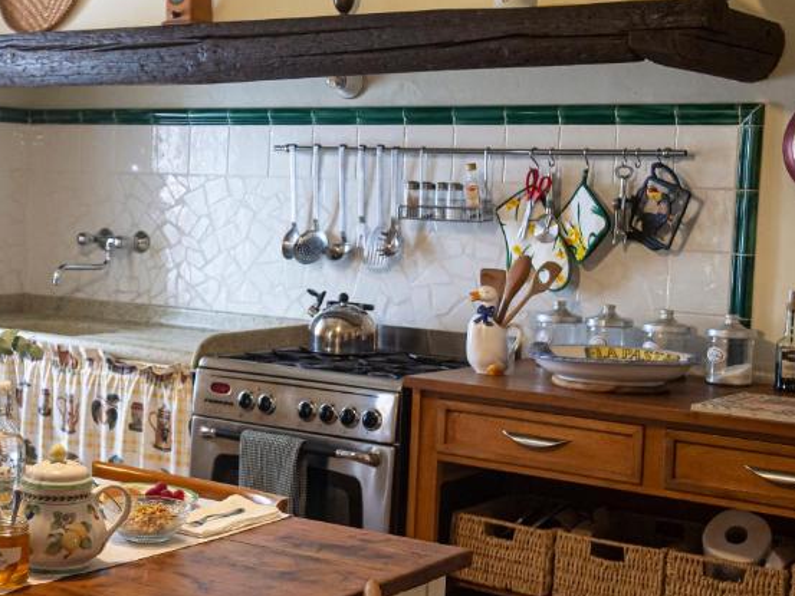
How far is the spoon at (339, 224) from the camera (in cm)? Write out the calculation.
Edges: (339, 145), (339, 261)
Real span parallel to the image plane: about 37.0 cm
Span in the image = 261 - 145 = 116 px
Focal length: about 1410 px
Depth = focal length * real span / span in the image = 1410 * 37.0 / 116 = 449.7 cm
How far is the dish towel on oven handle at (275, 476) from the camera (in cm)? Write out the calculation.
Edges: (290, 434), (290, 513)
Real span parallel to the image plane: about 21.3 cm
Span in the image = 513 - 434 = 79 px
Depth = focal length * real span / span in the image = 1410 * 21.3 / 79 = 380.2 cm
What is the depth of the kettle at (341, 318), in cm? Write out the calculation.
Edges: (308, 325), (376, 325)
Real span parallel to the image plane: about 20.6 cm
Span in the image = 376 - 308 = 68 px
Depth = focal length * real span / span in the image = 1410 * 20.6 / 68 = 427.1 cm
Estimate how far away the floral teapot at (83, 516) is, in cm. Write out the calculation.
Edges: (59, 445), (59, 572)
Real span parallel to the image plane: about 19.1 cm
Span in the image = 572 - 445 = 127 px
Depth = focal length * real span / span in the image = 1410 * 19.1 / 127 = 212.1 cm
